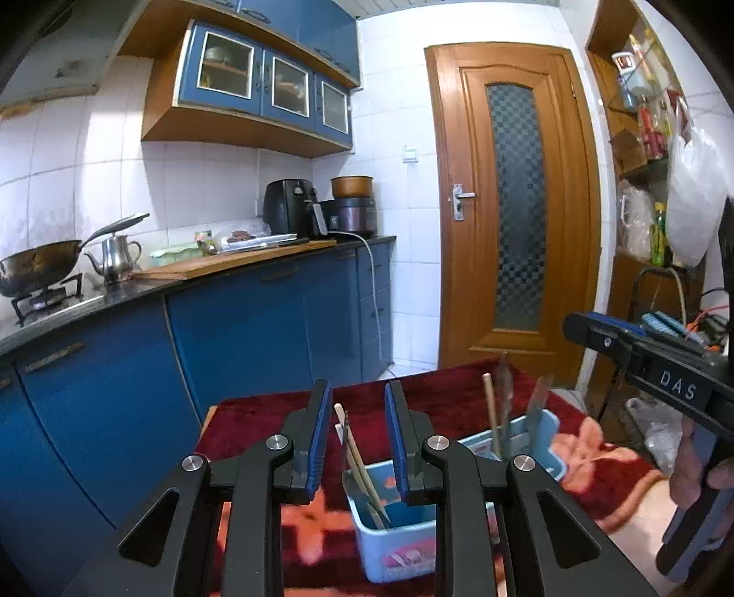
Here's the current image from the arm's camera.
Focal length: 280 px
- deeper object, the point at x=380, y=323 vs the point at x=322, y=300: the point at x=380, y=323
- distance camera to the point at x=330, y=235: 1.28 m
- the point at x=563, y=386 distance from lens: 1.27 m
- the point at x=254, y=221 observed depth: 1.28 m
